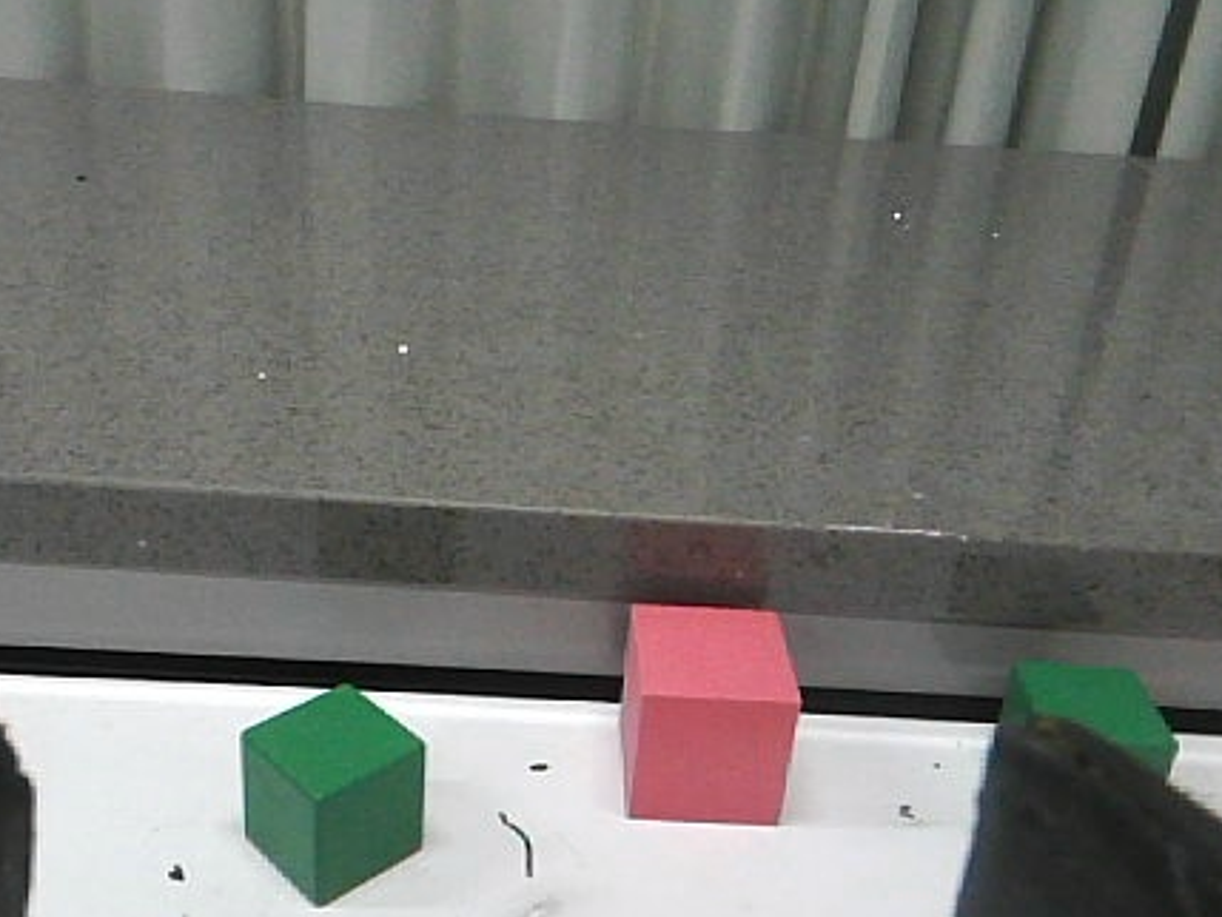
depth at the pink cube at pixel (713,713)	52.3 centimetres
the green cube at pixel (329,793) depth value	47.9 centimetres
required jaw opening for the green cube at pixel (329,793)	7.6 centimetres
